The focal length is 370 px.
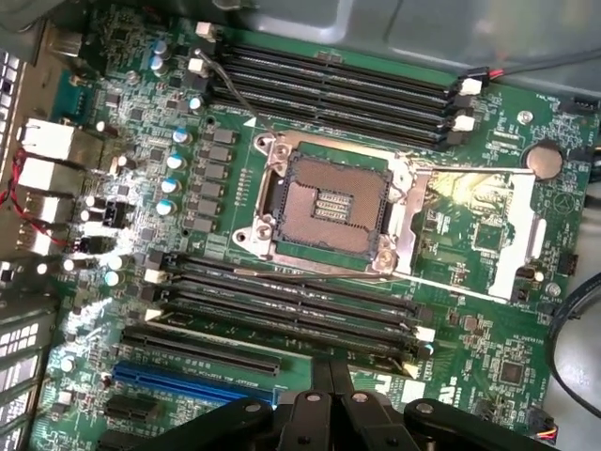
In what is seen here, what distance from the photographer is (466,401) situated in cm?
21.1

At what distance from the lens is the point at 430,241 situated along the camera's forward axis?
21.4cm

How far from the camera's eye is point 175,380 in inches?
8.01

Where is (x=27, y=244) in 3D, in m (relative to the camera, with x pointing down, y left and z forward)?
(0.008, 0.147, 0.198)

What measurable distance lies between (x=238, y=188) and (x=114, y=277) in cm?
8.6

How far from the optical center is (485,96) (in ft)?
0.70

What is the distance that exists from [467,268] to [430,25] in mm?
131

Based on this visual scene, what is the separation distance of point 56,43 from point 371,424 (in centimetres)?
22.8

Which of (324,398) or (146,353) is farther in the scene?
(146,353)

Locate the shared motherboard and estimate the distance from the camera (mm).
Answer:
[452,236], 214 mm

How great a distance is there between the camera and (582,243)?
219 millimetres

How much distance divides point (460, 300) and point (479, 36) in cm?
14.0

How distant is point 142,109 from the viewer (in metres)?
0.22

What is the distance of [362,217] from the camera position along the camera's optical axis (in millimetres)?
212

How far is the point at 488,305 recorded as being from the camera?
0.21 m

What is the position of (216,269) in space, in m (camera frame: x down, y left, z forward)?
(0.022, 0.047, 0.210)

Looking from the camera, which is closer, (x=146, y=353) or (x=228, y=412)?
(x=228, y=412)
